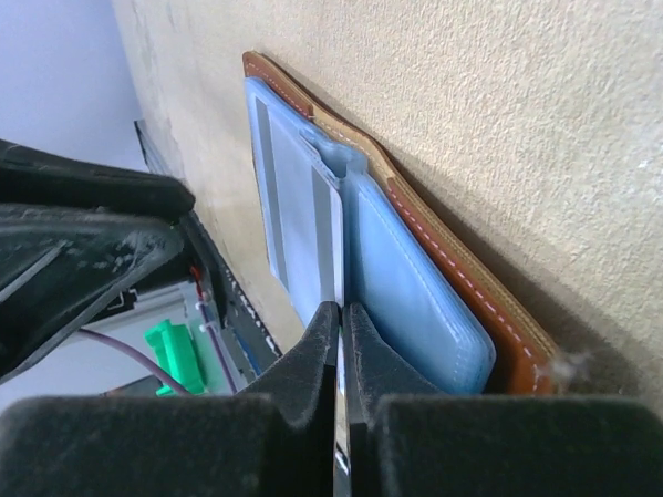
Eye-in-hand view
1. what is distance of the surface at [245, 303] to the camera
The surface at [245, 303] sits about 34.9 cm away.
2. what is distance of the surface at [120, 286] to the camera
The surface at [120, 286] sits about 16.5 cm away.
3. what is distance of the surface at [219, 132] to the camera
The surface at [219, 132] sits about 27.3 cm away.
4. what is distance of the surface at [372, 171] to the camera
The surface at [372, 171] sits about 12.1 cm away.
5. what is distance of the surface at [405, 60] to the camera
The surface at [405, 60] sits about 10.2 cm away.
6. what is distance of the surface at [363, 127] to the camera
The surface at [363, 127] sits about 12.7 cm away.
